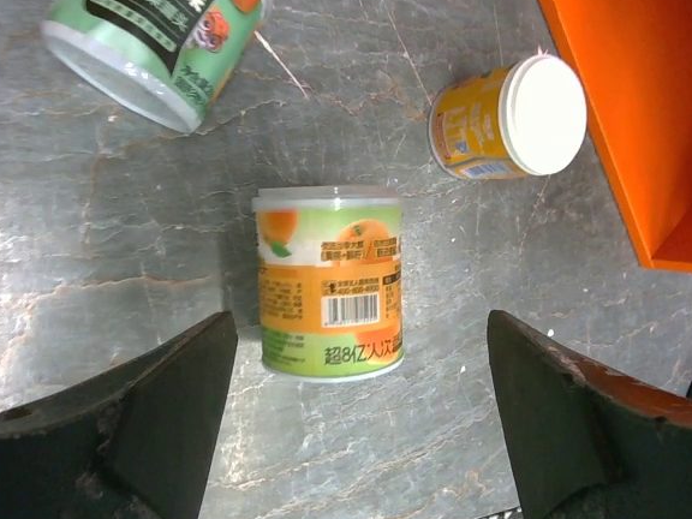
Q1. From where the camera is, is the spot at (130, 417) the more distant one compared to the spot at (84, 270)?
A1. no

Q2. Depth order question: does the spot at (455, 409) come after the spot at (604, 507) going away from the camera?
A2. yes

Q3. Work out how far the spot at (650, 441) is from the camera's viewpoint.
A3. Roughly 0.060 m from the viewpoint.

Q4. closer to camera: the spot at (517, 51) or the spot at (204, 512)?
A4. Closer: the spot at (204, 512)

